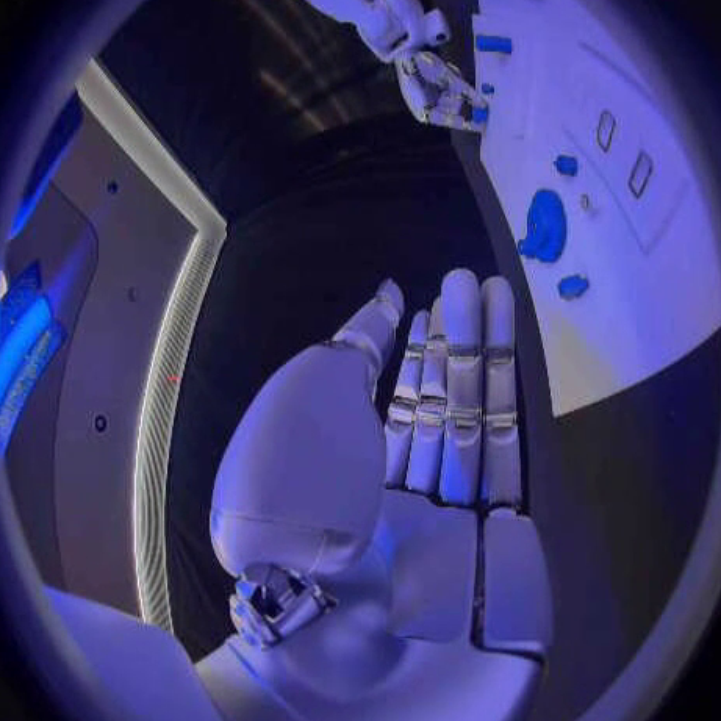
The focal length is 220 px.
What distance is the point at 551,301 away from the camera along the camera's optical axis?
0.546 feet

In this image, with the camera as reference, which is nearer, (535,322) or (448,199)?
(535,322)

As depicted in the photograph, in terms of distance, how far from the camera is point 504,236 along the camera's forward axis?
0.275 metres

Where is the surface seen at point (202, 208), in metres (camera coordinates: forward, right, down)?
(1.413, -1.409, -1.086)

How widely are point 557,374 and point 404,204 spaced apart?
0.896 m

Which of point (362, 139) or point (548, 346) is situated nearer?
point (548, 346)

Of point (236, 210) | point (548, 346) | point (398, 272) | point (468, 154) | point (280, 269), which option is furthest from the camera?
point (236, 210)

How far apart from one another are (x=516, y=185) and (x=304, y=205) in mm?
1240

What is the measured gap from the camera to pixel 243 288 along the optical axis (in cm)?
116.2

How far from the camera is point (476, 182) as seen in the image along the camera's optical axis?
1.136 feet

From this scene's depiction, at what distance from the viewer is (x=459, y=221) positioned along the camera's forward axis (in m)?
0.721

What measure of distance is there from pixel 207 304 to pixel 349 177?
1.223 m

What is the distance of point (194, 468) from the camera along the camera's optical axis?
97.6 cm

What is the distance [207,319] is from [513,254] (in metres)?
1.665

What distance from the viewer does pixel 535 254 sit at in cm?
16.4

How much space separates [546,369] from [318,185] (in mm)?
1400

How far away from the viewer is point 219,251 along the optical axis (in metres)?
1.518

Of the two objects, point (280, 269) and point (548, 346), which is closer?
point (548, 346)

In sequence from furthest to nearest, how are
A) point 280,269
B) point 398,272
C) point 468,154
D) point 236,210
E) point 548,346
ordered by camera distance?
point 236,210 > point 280,269 > point 398,272 > point 468,154 > point 548,346

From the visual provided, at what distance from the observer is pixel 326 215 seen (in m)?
1.032

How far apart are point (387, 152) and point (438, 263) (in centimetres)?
76.5

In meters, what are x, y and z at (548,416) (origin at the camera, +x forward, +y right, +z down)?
(0.196, 0.230, 0.054)

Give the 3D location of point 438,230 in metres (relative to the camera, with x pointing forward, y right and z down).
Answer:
(0.747, 0.304, -0.410)
